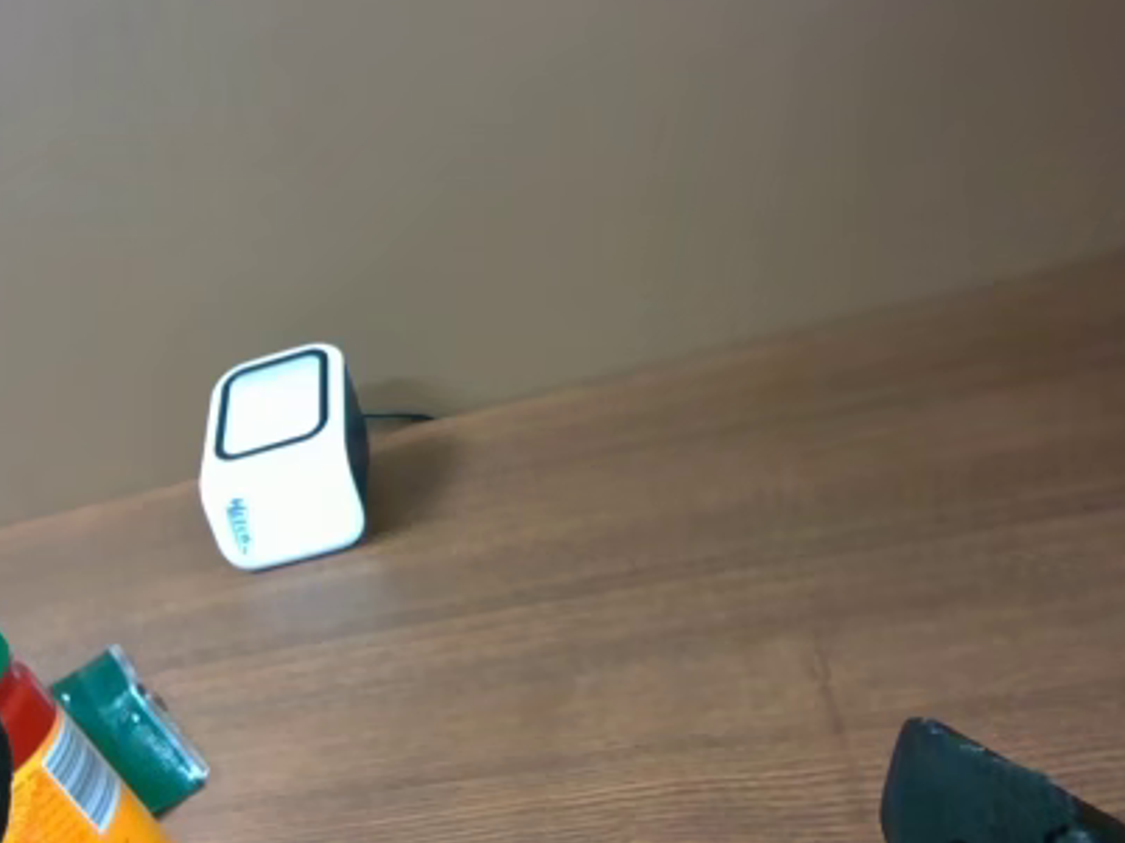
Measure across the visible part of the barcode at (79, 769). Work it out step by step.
True size ≈ 2.6 cm
Edge pixels: (56, 741), (113, 811)
Size in pixels = √((113 - 56)² + (811 - 741)²) = 90 px
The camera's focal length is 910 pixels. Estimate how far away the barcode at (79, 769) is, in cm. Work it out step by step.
Depth = focal length · true size / size in pixels = 910 · 2.6 / 90 = 26.3 cm
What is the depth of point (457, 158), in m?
0.560
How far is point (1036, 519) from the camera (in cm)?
37.1
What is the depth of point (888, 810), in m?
0.095
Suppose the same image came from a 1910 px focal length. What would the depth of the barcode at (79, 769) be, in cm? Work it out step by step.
Depth = focal length · true size / size in pixels = 1910 · 2.6 / 90 = 55.2 cm
